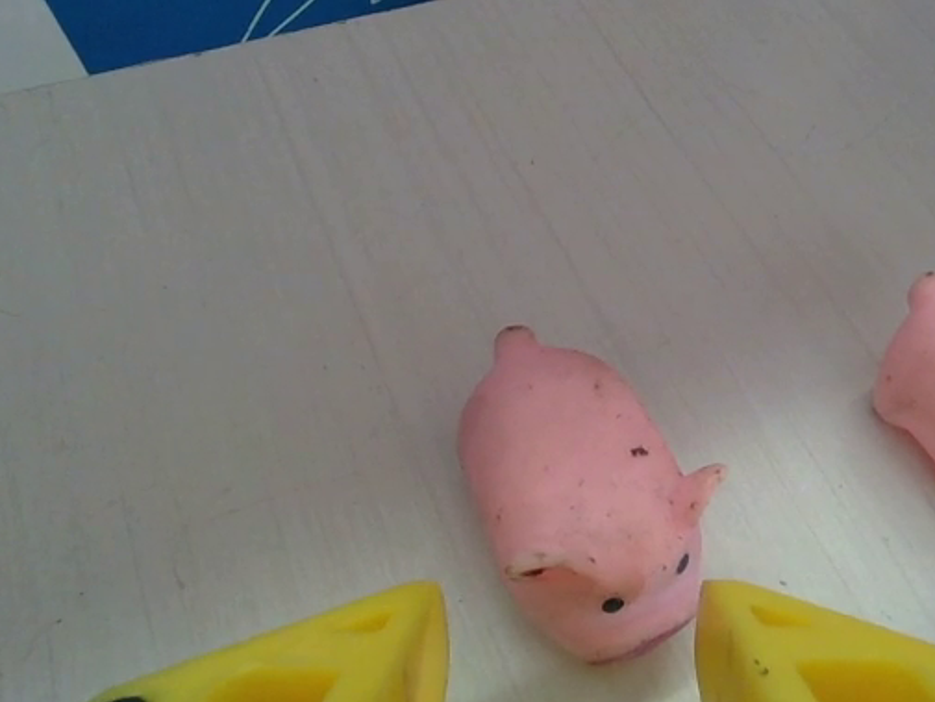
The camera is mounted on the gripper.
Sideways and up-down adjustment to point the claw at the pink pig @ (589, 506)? right 0.2 cm and up 1.1 cm
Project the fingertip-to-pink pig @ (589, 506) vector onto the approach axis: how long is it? 0.9 cm
